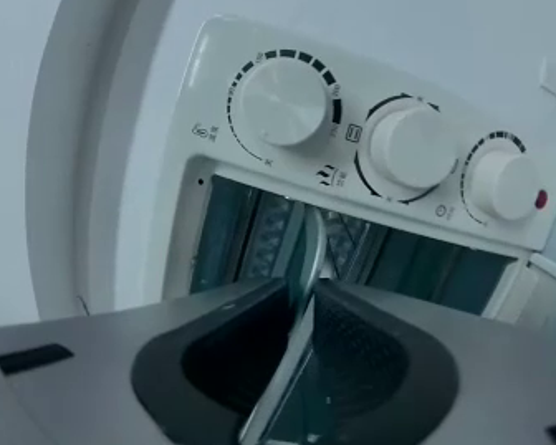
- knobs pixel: (374, 141)
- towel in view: N
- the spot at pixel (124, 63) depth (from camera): 0.436 metres
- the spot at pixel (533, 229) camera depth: 0.118 metres
